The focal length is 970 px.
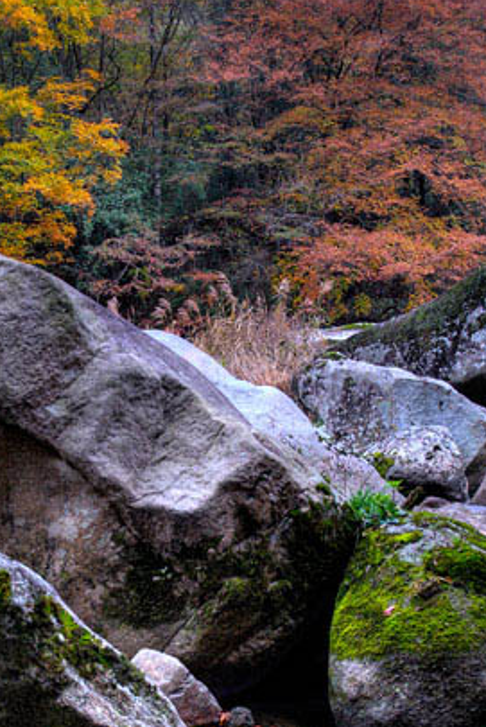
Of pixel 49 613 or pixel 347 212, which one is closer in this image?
pixel 49 613

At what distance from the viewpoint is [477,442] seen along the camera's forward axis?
965 cm

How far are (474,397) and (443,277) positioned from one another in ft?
17.8

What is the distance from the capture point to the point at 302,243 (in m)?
18.3

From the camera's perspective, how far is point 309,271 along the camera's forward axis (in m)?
17.3

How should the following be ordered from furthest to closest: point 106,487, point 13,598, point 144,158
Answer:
point 144,158 > point 106,487 > point 13,598

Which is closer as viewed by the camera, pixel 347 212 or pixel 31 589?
pixel 31 589

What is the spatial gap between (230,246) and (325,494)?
51.8 feet

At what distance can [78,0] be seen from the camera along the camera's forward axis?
17579 millimetres

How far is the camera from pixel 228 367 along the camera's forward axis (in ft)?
37.8

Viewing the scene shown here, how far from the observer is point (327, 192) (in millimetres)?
18301

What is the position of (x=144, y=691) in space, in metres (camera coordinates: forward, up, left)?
(3.23, -1.13, 0.34)

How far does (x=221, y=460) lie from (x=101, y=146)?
1307 centimetres

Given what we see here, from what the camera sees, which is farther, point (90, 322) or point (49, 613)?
point (90, 322)

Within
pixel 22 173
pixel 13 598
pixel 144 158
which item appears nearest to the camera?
pixel 13 598

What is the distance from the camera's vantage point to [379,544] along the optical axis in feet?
16.4

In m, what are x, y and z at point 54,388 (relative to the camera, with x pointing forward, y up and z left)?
(4.81, -0.13, 0.95)

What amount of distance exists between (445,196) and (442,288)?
174 centimetres

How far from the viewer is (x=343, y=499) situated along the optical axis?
5.39 metres

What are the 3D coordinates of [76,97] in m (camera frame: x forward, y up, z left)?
(17.15, 4.60, 2.92)

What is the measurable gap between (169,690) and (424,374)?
8.52 m

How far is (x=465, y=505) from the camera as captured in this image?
29.4 ft

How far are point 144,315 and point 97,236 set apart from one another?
6.80 feet
